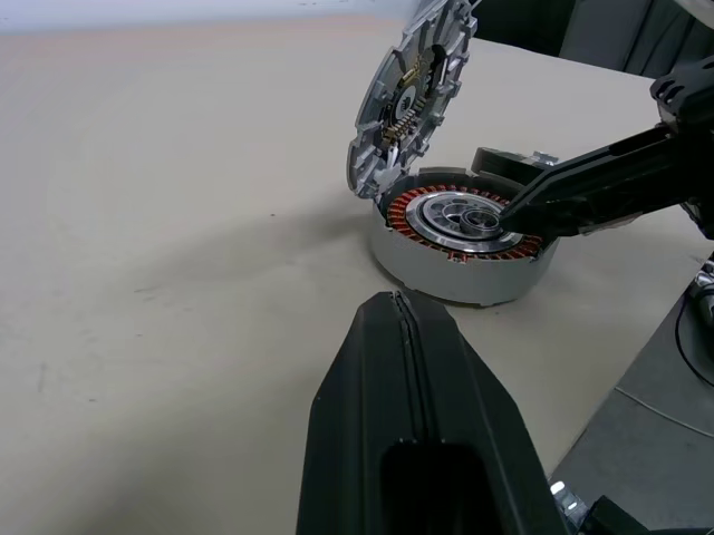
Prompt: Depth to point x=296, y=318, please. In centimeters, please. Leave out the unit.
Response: 19.0

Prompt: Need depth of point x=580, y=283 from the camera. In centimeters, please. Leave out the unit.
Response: 22.5

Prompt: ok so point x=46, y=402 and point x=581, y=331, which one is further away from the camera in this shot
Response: point x=581, y=331

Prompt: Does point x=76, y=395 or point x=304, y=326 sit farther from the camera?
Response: point x=304, y=326

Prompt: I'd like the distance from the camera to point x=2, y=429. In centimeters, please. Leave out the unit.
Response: 14.1

